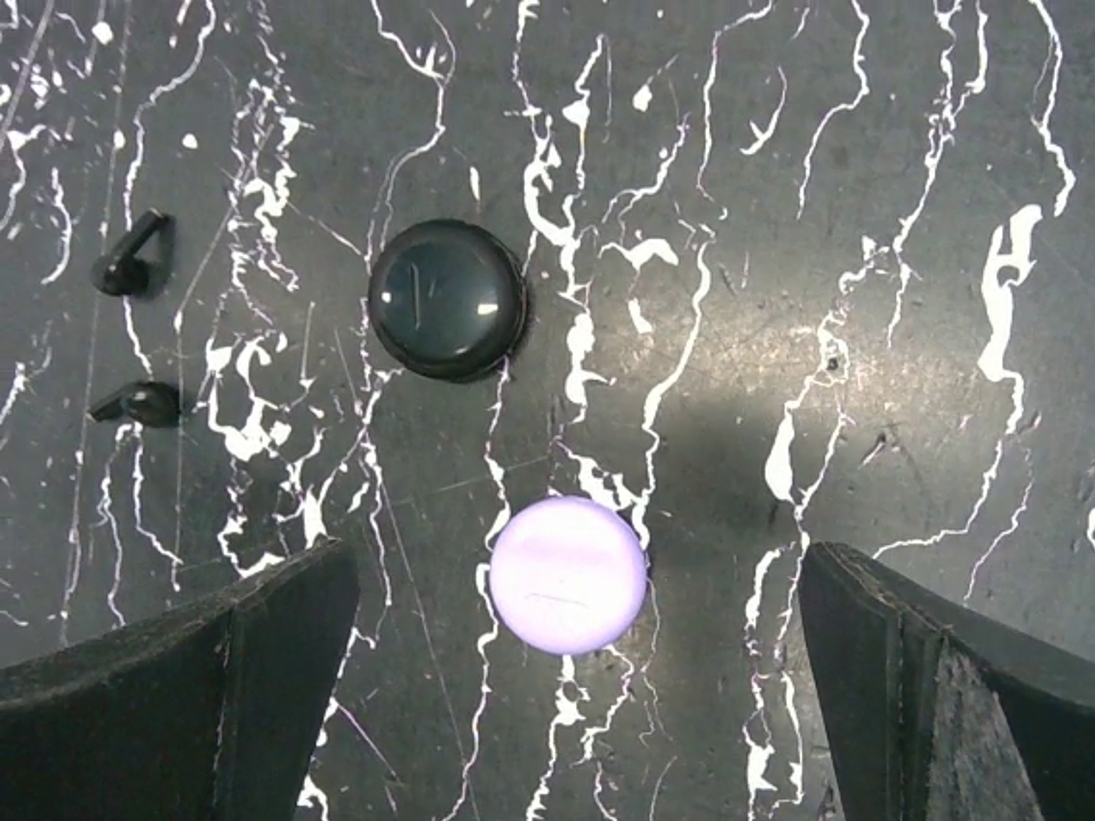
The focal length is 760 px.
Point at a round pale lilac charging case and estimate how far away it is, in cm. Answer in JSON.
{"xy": [567, 577], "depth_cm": 23.0}
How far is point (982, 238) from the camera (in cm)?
22.7
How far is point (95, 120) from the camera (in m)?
0.261
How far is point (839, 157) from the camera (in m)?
0.230
